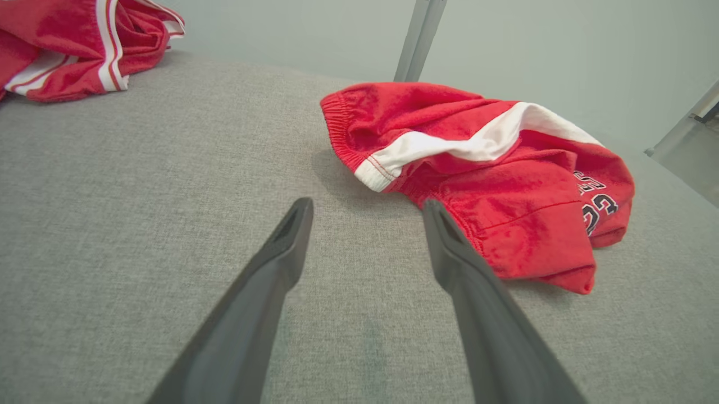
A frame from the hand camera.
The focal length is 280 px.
The camera depth at the point at (90, 191) is 6.5 inches.
Judging by eye, the point at (309, 375) is 5.1 inches from the camera.
Looking through the camera, the point at (383, 216) is about 7.9 inches away.
